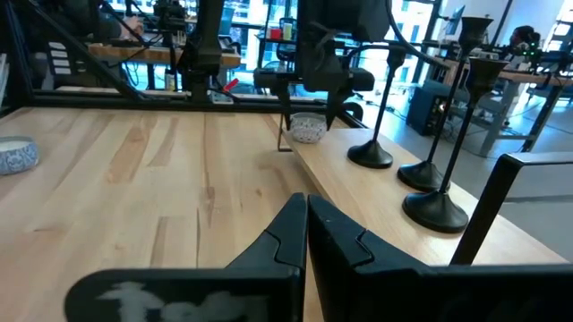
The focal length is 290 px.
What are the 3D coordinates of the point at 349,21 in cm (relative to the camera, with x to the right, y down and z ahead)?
(7.8, -17.2, 35.4)

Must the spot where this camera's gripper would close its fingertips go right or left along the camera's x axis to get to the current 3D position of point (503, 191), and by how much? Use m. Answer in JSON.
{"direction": "right", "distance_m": 0.096}

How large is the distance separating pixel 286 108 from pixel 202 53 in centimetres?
29.8

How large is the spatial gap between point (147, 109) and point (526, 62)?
3.371 metres

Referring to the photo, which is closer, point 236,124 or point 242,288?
point 242,288

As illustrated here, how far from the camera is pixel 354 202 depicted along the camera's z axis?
0.332 meters

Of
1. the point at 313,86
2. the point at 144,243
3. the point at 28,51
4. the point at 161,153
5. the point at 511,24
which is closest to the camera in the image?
the point at 144,243

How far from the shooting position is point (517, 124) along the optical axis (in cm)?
333.8

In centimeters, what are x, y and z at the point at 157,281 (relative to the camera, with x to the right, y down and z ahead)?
(-1.6, 1.5, 3.5)

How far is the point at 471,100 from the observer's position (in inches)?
10.79

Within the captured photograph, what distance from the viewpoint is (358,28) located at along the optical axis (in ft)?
1.148

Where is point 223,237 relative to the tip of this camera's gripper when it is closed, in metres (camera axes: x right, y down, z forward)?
(-0.080, 0.067, 0.217)

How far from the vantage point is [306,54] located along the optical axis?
0.401 metres

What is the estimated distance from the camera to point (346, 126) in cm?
73.5

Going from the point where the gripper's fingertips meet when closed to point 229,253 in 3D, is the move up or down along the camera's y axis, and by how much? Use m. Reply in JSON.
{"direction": "down", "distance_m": 0.079}

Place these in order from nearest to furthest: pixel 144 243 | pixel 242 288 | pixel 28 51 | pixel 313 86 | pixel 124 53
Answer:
pixel 242 288 < pixel 144 243 < pixel 313 86 < pixel 28 51 < pixel 124 53

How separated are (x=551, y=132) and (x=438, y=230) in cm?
445.2

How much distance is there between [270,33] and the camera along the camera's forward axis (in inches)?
142.43

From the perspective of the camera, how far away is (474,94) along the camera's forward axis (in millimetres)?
269

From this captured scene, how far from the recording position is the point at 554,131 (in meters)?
3.579

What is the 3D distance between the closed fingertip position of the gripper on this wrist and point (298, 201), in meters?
0.014

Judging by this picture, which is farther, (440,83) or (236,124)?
(440,83)

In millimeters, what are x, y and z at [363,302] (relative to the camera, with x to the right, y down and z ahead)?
(14, 26, 53)

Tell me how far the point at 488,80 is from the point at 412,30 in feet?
14.761

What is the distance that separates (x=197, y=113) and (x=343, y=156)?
1.358ft

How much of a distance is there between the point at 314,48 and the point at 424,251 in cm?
28.4

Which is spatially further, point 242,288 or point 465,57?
point 465,57
